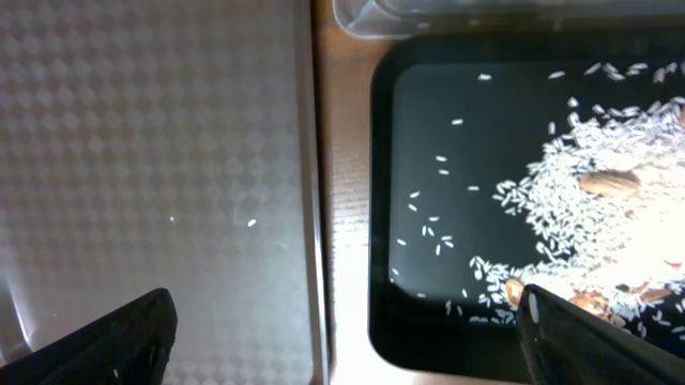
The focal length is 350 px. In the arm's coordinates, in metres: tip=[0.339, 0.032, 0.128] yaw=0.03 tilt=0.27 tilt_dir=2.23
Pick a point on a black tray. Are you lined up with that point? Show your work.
Black tray: at (429, 341)
Spot straight below the gripper: (372, 209)
Gap right in the picture ~ 0.038 m
Gap up in the picture ~ -0.088 m
Picture right, in the arm's axes = (cos(yaw), sin(yaw)) = (cos(0.03), sin(0.03)) = (1.000, 0.030)
Picture up, in the arm's axes = (-sin(yaw), cos(yaw)) = (-0.030, 1.000)
Move = gap right * picture right + gap up * picture up = 0.038 * (1.000, 0.030) + (-0.088) * (-0.030, 1.000) = (0.041, -0.087) m
Target = tip + move = (0.339, 0.032) + (0.041, -0.087) = (0.380, -0.055) m
Distance to move = sqrt(0.041**2 + (-0.087)**2) = 0.096 m
Lined up (within 0.02 m)? 0.096 >= 0.02, so no
